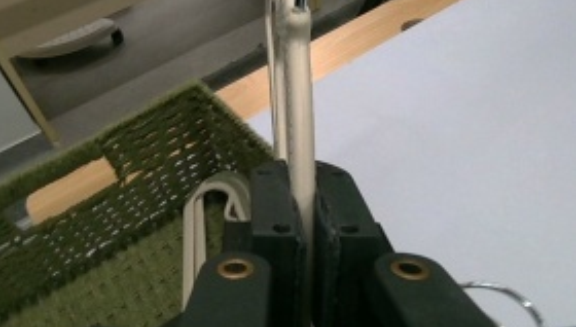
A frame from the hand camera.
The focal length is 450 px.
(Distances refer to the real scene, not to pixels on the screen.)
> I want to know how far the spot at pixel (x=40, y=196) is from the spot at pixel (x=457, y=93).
46.1 centimeters.
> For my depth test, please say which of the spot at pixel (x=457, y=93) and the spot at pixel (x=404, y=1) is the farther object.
The spot at pixel (x=404, y=1).
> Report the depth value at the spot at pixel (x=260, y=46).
176.3 centimeters.
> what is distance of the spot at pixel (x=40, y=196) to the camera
45.3 centimeters.
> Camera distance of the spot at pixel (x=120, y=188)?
35.5 centimeters.
